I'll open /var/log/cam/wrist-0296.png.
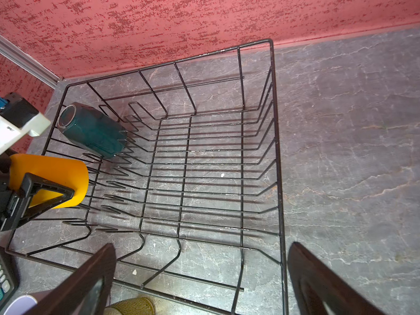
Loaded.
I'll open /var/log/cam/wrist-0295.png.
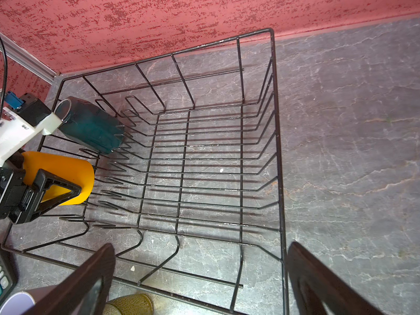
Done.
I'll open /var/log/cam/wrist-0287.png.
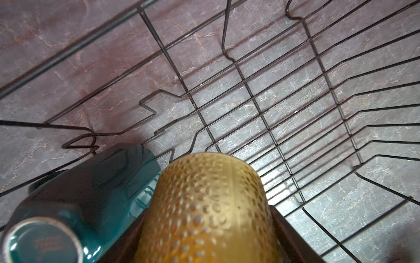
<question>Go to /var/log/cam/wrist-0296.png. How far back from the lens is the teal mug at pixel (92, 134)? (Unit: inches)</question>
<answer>about 12.7 inches</answer>
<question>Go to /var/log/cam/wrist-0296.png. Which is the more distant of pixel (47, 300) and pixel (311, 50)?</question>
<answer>pixel (311, 50)</answer>
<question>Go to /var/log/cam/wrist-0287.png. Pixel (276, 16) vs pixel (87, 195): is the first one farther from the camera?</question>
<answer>yes</answer>
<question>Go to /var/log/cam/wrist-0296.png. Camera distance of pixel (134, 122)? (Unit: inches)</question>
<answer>about 17.6 inches</answer>
